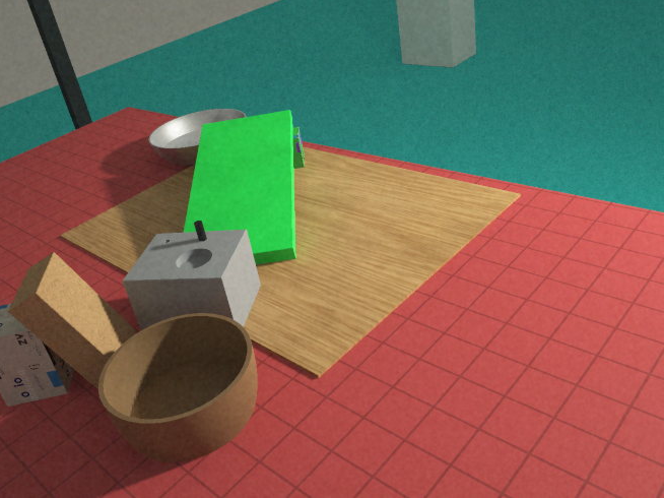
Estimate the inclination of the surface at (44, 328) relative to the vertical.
0°.
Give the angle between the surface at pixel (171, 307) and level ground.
90°.
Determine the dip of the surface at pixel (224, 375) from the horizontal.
0°.
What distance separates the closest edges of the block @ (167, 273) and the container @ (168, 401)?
2.0 centimetres.
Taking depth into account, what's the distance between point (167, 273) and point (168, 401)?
10.3 centimetres.
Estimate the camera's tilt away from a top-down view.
58°.
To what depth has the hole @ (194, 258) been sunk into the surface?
0.8 centimetres.
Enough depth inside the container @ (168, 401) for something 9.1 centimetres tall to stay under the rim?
No.
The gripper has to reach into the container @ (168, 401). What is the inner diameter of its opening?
10.4 centimetres.
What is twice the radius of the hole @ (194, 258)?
3.1 centimetres.
